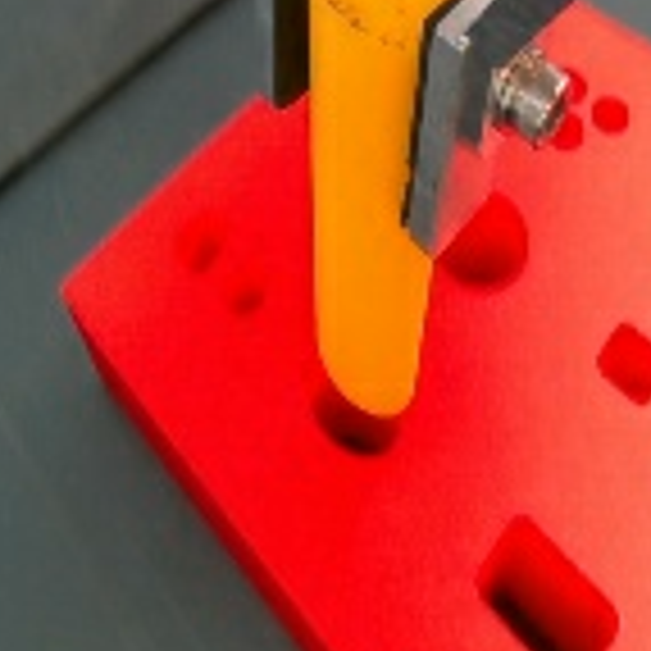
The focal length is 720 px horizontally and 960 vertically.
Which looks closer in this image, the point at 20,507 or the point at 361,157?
the point at 361,157

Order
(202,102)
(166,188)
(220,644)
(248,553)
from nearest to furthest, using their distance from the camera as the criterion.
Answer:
1. (248,553)
2. (220,644)
3. (166,188)
4. (202,102)

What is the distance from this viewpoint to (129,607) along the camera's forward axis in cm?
26.7

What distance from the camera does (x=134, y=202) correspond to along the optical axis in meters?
0.35

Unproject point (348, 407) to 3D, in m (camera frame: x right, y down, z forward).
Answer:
(0.009, 0.023, 0.270)

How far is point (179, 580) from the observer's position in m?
0.27

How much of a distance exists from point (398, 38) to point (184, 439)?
0.479 feet

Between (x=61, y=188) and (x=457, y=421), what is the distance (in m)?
0.23

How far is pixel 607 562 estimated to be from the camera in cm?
21.0

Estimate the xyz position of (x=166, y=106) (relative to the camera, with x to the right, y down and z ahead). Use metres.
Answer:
(-0.086, -0.089, 0.381)

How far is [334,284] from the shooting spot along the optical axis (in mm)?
172

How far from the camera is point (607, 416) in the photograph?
0.23 metres

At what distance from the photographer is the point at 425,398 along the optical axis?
238mm

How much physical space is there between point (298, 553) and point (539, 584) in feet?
0.26

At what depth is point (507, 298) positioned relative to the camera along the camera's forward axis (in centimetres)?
25.2

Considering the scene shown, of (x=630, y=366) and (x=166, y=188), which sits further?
(x=166, y=188)

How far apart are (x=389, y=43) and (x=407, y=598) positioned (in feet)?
0.43

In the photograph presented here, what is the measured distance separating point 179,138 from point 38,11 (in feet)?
0.29

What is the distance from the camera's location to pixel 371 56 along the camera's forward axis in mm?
124

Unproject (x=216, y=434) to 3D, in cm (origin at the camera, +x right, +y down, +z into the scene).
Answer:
(-3.6, 2.7, 23.8)

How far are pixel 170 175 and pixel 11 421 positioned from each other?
118 mm

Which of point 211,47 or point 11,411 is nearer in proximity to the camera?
point 11,411

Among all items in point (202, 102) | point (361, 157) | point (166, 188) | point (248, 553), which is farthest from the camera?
point (202, 102)
